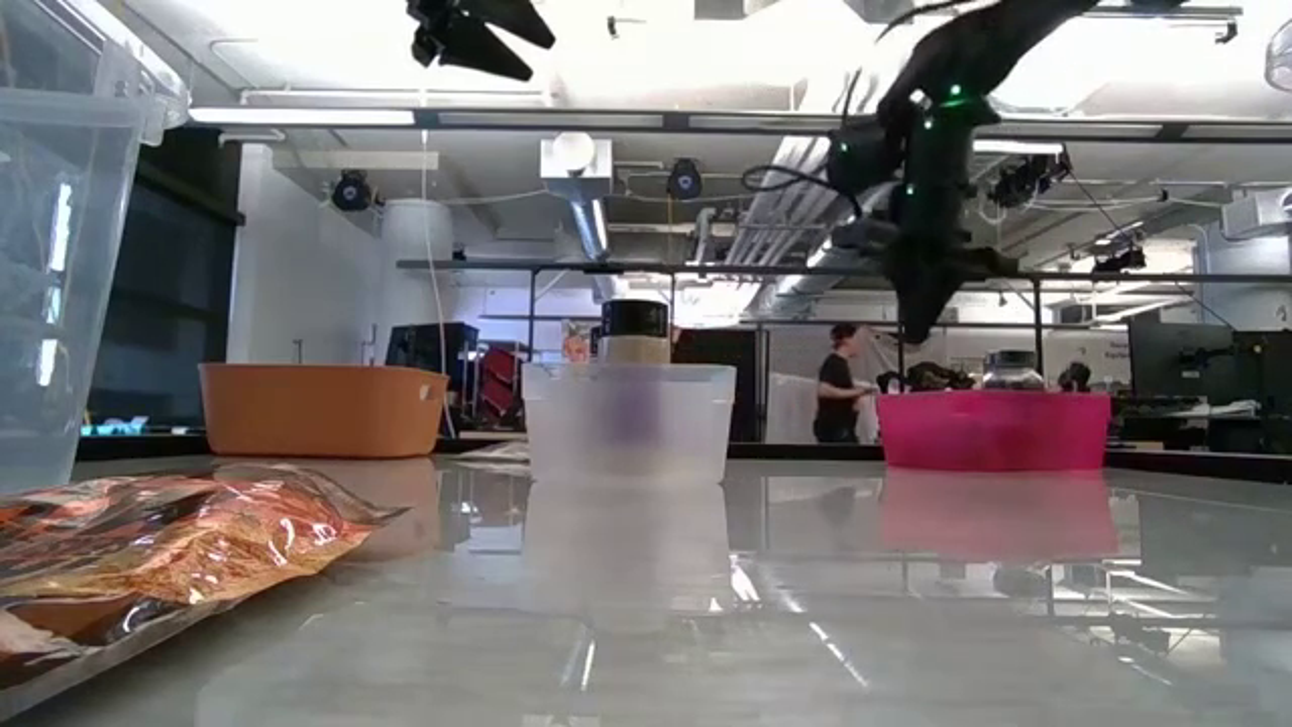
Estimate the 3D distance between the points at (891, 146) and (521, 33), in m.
0.352
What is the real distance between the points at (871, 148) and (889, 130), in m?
0.025
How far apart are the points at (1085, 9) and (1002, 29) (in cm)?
6.2
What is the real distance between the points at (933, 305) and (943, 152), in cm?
13.5
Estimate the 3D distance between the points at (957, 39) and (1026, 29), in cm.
5.2
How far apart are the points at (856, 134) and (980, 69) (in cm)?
11.5
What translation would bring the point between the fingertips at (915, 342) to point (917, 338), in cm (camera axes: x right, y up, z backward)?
-0.2, 0.3, 0.9
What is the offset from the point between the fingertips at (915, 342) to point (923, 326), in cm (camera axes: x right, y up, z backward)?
0.3, 1.4, 1.2
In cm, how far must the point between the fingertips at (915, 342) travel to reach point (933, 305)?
3.7
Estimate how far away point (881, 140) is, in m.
0.621
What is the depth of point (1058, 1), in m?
0.528
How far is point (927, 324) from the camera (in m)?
0.602
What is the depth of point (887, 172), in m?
0.643
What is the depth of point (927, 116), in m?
0.591
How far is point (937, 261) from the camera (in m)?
0.608
